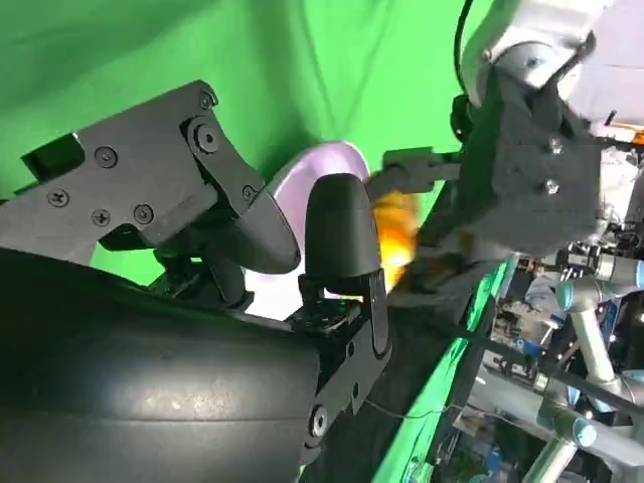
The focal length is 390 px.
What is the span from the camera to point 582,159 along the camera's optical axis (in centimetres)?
18.1

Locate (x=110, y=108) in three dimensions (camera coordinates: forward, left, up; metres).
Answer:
(0.172, 0.094, 0.058)

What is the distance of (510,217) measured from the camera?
0.588 feet

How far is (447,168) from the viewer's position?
226 millimetres

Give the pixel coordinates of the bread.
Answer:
(397, 226)

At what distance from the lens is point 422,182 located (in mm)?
230

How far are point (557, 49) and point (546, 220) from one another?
0.308 feet

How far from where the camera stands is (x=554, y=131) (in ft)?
0.60

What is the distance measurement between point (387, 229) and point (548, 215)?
0.265 feet

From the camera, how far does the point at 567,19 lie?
192 millimetres

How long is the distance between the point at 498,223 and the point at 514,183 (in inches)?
0.78

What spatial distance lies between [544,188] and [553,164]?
13 mm

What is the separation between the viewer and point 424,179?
0.23 meters

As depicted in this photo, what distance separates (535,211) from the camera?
177mm

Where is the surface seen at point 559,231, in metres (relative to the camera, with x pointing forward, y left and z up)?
(0.181, -0.110, 0.003)

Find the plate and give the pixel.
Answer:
[322,166]
